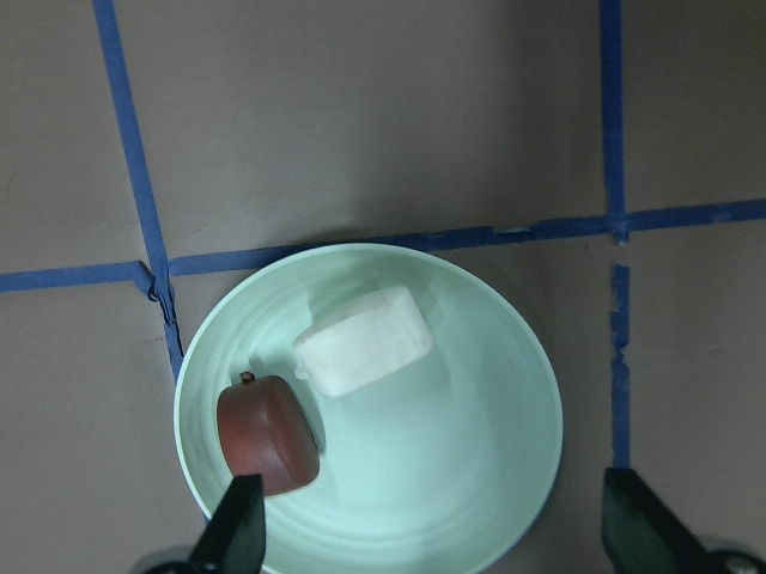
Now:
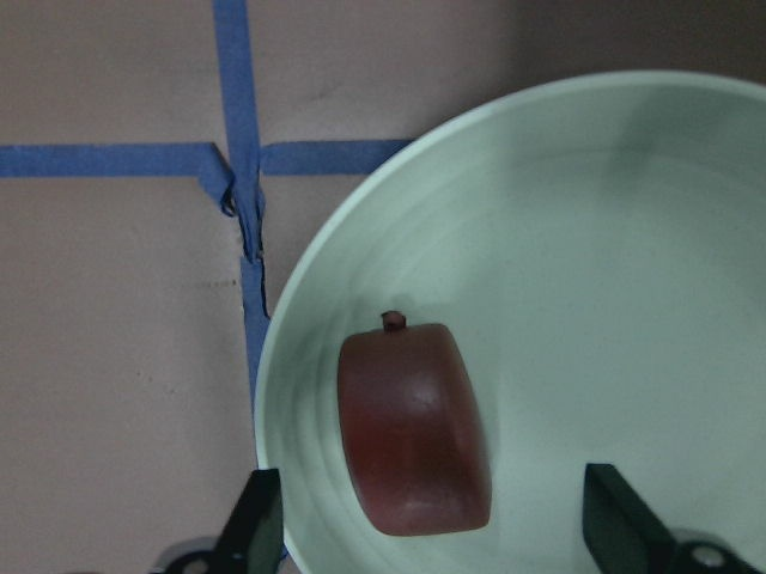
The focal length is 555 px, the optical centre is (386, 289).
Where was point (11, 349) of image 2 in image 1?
[28, 393]
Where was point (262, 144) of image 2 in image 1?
[169, 259]
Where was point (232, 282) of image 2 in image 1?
[161, 339]
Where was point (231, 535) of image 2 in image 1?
on the gripper
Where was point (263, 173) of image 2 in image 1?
[172, 275]
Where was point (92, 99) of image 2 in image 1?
[68, 242]
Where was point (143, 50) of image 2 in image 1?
[95, 214]
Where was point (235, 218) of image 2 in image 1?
[157, 302]
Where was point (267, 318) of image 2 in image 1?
[183, 358]
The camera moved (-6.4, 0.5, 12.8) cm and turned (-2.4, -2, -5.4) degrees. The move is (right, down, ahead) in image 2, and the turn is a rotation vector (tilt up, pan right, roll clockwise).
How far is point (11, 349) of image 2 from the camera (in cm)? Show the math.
Match in image 1: (28, 393)
Lens distortion: small
Without the rotation = (28, 393) rotated by (2.4, 2, 5.4) degrees = (50, 335)
Shift in x = 50 - 11 = 39 px
Pixels from centre = 50 - 386 = -336 px
Depth = (focal length × move right - pixels from centre × move ahead) / shift = (555 × (-6.4) - (-336) × 12.8) / 39 = (-3552 - (-4300.8)) / 39 = 748.8 / 39 = 19.2 cm
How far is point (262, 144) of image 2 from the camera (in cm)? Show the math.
Match in image 1: (169, 259)
Lens distortion: small
Without the rotation = (169, 259) rotated by (2.4, 2, 5.4) degrees = (195, 217)
Shift in y = 217 - 144 = 73 px
Pixels from centre = 217 - 289 = -72 px
Depth = (focal length × move down - pixels from centre × move ahead) / shift = (555 × 0.5 - (-72) × 12.8) / 73 = (277.5 - (-921.6)) / 73 = 1199.1 / 73 = 16.4 cm
